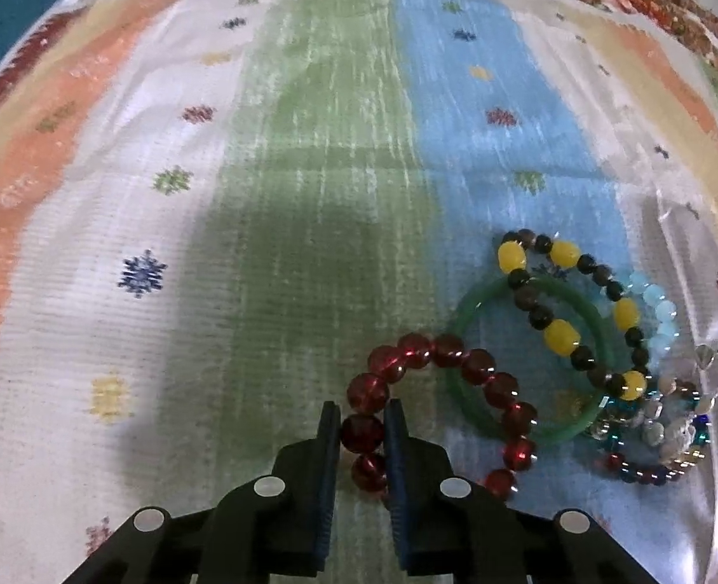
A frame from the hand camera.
Question: Ranking the surface at 563,32 and the surface at 435,146 by distance from the camera, which comes out farther?
Answer: the surface at 563,32

Question: Kindly provide the distance between the surface at 363,142 and the surface at 239,184. A rough figure will do.
Answer: about 3 inches

Question: How far away from the viewer does the surface at 239,184 sit? A rough figure will do.
Answer: about 7 inches

Question: Report the depth value at the surface at 363,142. A rough figure will do.
Answer: about 8 inches

Question: What's the distance from my viewpoint to the surface at 637,358? A rough figure will do.
Answer: about 5 inches

Question: 3.6 inches: is the surface at 319,175 farther than that from the camera?
Answer: yes

Question: depth of the surface at 321,336
A rough figure will do.
Answer: about 6 inches

